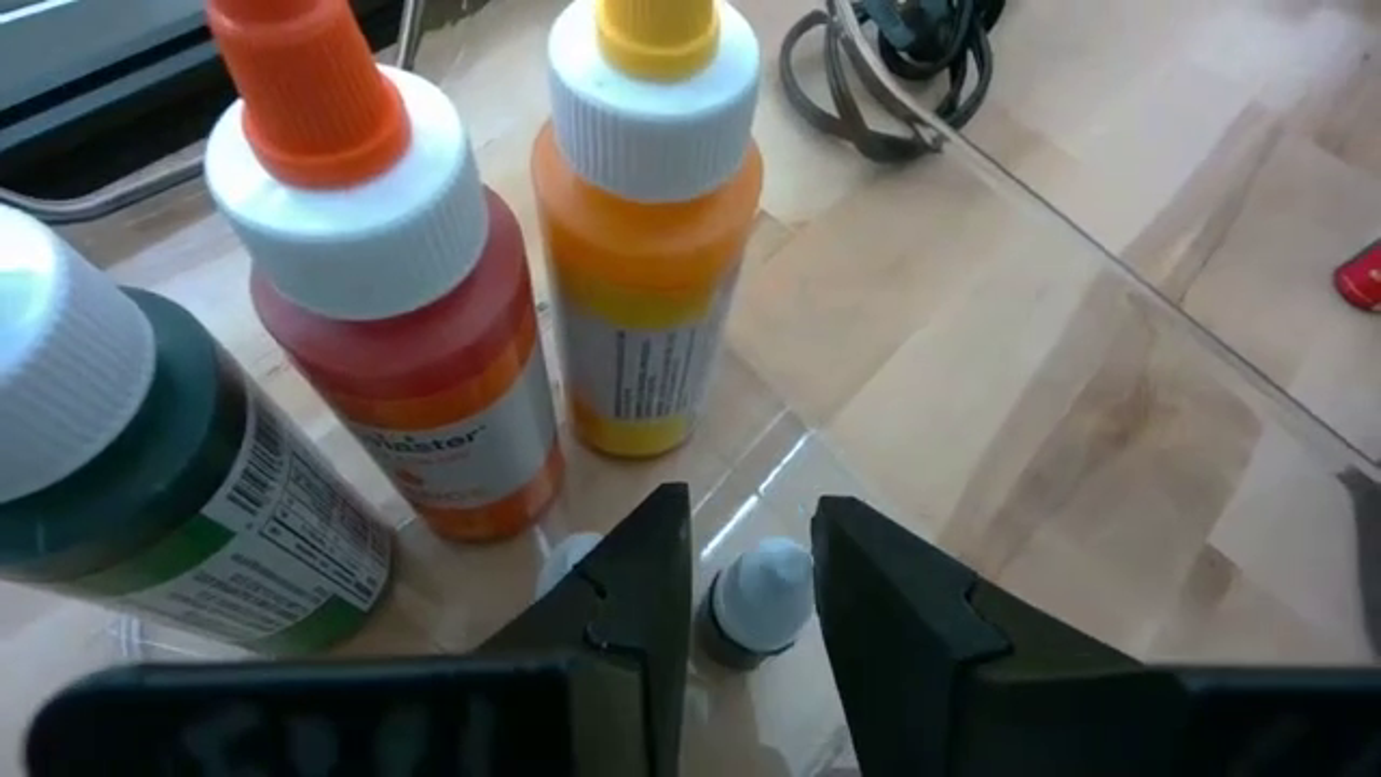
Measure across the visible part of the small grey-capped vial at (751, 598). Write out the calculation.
Real span ≈ 1.8 cm
Edges: (716, 575), (799, 630)
Span in the image = √((799 − 716)² + (630 − 575)²) = 100 px
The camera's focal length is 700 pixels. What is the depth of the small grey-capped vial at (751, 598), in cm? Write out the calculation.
Distance = focal length × real span ÷ span in the image = 700 × 1.8 ÷ 100 = 12.6 cm
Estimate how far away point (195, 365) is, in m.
0.080
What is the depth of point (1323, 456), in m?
0.188
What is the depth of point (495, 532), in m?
0.148
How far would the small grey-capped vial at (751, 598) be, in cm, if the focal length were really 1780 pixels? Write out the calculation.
Distance = focal length × real span ÷ span in the image = 1780 × 1.8 ÷ 100 = 32.0 cm
